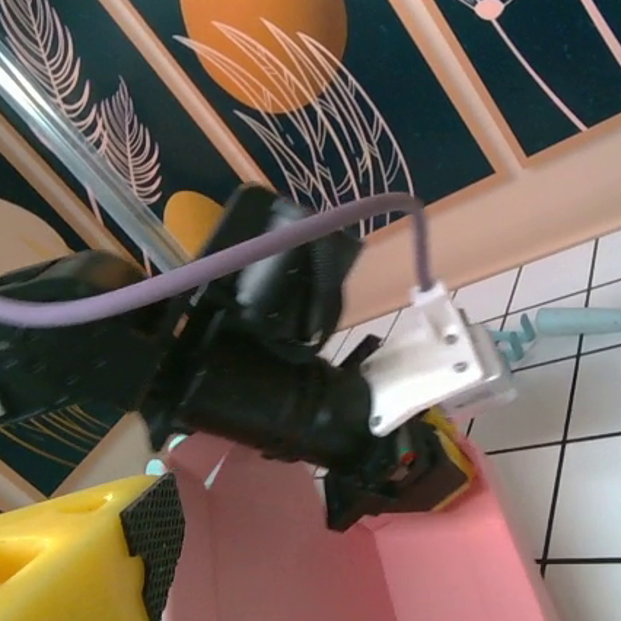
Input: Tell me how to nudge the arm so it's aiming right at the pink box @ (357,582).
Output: Left by 2.3 centimetres, down by 26.1 centimetres.
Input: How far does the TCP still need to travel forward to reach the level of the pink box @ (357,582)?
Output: Approximately 17.9 centimetres.
